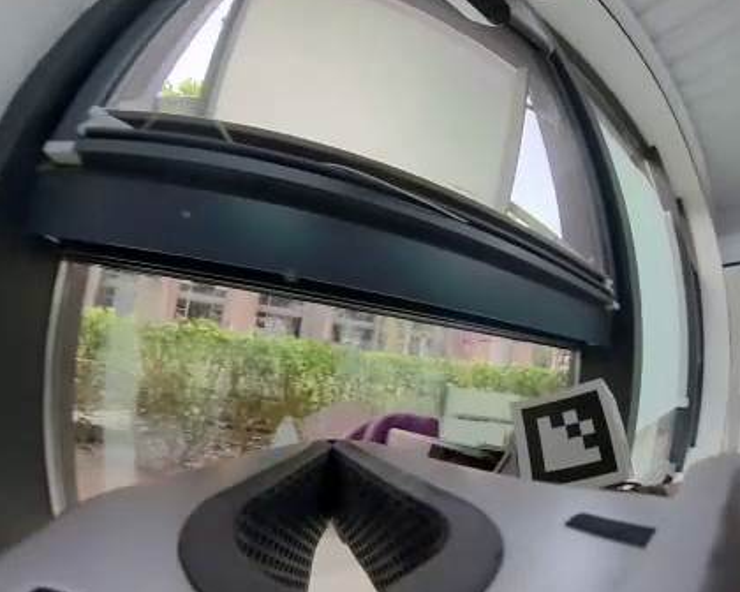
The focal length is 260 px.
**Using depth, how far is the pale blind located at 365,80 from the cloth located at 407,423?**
0.682 m

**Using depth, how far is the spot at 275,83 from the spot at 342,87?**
0.146 m

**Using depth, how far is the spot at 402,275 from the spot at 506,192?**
0.629 m

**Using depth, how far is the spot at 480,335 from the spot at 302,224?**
0.311 m

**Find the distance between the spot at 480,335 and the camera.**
0.392 m

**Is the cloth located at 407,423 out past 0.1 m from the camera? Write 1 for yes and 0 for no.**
1

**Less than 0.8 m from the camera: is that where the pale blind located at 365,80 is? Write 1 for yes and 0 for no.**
1

